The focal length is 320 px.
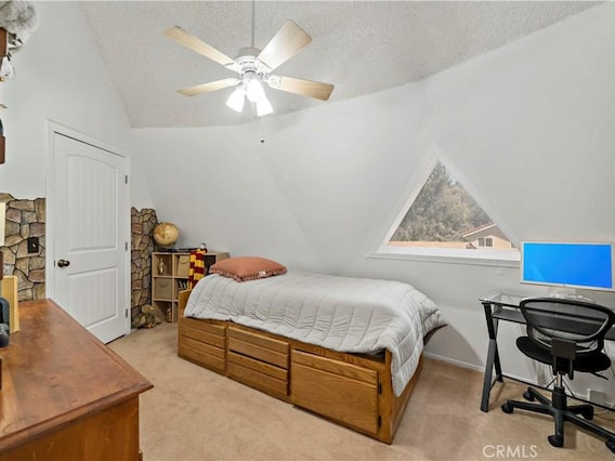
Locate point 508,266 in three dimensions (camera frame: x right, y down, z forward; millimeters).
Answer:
(1684, 305, 2636)

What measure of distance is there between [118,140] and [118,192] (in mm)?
571

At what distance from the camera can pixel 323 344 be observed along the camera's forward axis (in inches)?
84.3

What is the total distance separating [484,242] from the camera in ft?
9.67

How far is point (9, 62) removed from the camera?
94cm

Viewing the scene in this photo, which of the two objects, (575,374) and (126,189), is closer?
(575,374)

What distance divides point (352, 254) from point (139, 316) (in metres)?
2.77

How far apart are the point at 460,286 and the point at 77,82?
399 centimetres

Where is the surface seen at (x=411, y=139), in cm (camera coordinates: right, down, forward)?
(85, -74, 257)

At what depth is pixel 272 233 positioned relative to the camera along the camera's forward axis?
392cm

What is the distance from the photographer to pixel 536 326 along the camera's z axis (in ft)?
6.33

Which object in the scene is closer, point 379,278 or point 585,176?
point 585,176

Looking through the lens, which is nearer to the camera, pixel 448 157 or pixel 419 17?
pixel 419 17

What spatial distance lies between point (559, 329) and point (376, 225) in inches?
66.4

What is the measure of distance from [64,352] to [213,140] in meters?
2.83

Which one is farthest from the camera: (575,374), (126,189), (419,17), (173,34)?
(126,189)

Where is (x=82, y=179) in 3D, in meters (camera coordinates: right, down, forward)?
(-2.19, -0.50, 3.13)

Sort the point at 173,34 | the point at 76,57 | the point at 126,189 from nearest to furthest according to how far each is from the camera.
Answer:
the point at 173,34
the point at 76,57
the point at 126,189

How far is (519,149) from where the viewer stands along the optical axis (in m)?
2.20

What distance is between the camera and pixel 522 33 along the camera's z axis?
1.87 metres

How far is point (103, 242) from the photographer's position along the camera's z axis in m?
3.38

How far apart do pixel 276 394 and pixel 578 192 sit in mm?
2557

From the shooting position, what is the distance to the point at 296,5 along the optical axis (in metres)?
2.09
